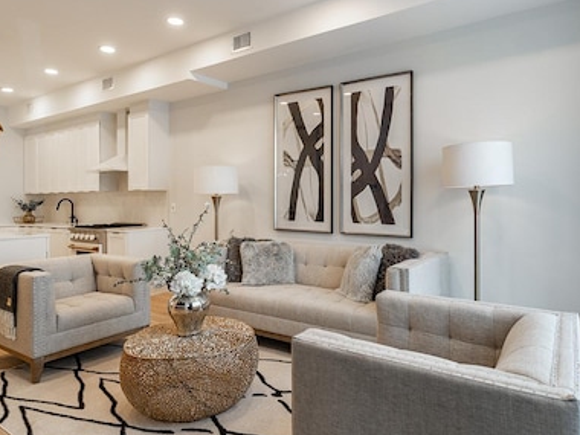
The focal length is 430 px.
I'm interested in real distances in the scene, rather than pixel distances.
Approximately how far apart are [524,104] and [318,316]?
232 cm

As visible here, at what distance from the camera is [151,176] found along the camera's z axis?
19.4 feet

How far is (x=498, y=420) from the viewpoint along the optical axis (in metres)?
1.18

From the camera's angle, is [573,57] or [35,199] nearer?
[573,57]

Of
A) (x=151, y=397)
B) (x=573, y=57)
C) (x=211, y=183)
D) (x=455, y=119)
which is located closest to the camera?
(x=151, y=397)

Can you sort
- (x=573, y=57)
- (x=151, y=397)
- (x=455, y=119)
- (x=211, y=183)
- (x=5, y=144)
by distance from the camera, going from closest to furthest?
(x=151, y=397) → (x=573, y=57) → (x=455, y=119) → (x=211, y=183) → (x=5, y=144)

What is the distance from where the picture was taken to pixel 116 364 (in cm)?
353

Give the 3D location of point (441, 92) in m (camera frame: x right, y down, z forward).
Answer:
(1.35, -1.10, 3.60)

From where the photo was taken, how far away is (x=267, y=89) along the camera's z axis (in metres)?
4.87

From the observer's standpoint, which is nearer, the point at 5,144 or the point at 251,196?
the point at 251,196

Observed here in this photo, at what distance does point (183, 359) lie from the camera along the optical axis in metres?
2.44

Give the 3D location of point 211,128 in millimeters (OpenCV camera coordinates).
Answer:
(-977, -1143, 5531)

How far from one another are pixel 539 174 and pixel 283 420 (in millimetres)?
2535

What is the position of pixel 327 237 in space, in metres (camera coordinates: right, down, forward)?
(0.41, 0.20, 4.44)

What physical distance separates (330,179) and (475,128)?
1.50 meters

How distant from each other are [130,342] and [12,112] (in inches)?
272

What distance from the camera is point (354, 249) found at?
3.89m

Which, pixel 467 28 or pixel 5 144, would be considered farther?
pixel 5 144

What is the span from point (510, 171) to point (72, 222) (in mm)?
7019

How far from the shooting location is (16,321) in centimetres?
331

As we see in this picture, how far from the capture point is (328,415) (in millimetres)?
1511

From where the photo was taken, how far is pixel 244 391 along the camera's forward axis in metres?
2.69

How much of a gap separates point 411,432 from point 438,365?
0.22 metres
